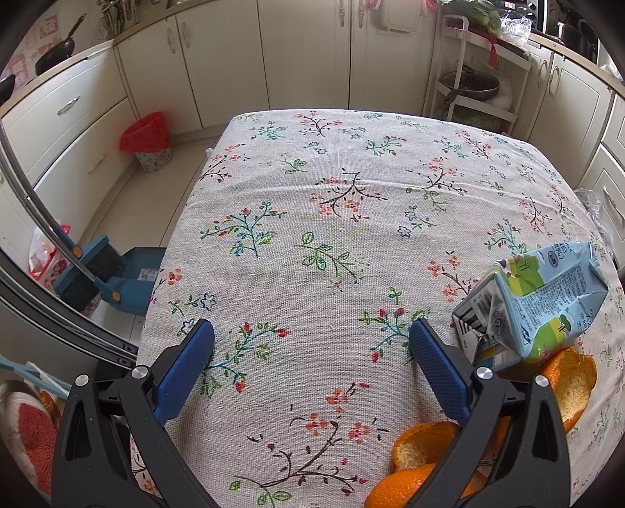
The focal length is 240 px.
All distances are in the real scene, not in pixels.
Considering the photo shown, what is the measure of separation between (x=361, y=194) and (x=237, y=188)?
0.09 meters

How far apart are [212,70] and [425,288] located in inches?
46.76

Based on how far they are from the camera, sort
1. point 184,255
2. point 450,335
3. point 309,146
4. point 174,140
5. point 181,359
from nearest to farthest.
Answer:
1. point 181,359
2. point 450,335
3. point 184,255
4. point 309,146
5. point 174,140

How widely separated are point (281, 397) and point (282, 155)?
0.601 feet

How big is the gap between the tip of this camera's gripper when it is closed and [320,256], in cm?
3.5

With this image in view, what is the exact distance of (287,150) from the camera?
0.661 feet

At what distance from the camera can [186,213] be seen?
0.16 meters

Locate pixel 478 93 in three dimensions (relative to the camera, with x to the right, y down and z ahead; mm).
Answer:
(643, -617, 595)

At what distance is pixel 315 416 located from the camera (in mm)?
90

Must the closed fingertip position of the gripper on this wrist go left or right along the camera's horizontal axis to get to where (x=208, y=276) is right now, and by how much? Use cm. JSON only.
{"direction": "left", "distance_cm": 5.9}

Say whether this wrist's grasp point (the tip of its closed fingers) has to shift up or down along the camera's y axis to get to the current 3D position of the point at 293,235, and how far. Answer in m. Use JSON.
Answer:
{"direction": "up", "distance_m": 0.046}

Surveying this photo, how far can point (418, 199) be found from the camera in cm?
16.6

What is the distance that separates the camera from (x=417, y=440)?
0.07 metres

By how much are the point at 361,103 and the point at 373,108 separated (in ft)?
0.22

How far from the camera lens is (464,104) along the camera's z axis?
2.124 ft

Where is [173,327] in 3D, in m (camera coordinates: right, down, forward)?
(-0.075, 0.040, 0.112)

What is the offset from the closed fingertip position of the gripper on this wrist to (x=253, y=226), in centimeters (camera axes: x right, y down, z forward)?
(-3.7, -5.3, 2.1)

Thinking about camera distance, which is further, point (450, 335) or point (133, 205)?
point (133, 205)

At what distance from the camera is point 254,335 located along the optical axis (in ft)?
0.37

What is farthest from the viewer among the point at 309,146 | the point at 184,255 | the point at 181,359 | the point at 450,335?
the point at 309,146

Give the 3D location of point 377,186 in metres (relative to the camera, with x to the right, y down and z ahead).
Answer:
(0.050, -0.051, 0.173)

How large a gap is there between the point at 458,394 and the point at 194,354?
10.4cm

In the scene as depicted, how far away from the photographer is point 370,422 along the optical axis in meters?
0.09

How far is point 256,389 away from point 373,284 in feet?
0.27

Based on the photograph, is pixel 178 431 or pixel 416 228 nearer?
pixel 178 431

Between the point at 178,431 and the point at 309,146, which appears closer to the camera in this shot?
the point at 178,431

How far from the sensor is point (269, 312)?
11.9 centimetres
